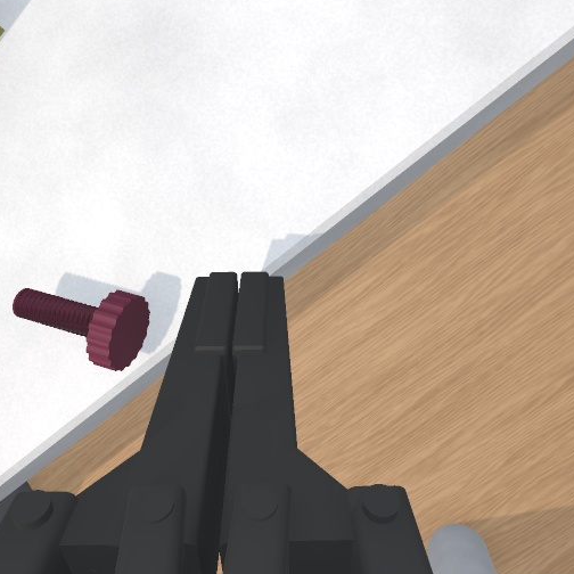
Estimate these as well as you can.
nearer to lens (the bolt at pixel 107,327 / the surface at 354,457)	The bolt at pixel 107,327
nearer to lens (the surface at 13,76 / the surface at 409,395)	The surface at 13,76
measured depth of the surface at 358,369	84 cm
